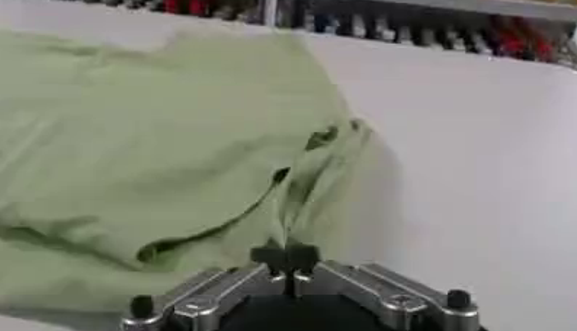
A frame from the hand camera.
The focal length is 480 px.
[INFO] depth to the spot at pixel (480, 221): 13.3 inches.
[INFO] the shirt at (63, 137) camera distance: 14.2 inches.
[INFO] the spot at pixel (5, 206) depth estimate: 11.2 inches.
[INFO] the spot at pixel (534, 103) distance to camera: 20.7 inches.
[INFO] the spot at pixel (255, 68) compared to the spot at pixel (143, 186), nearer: The spot at pixel (143, 186).
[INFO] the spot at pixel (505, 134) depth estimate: 18.0 inches.
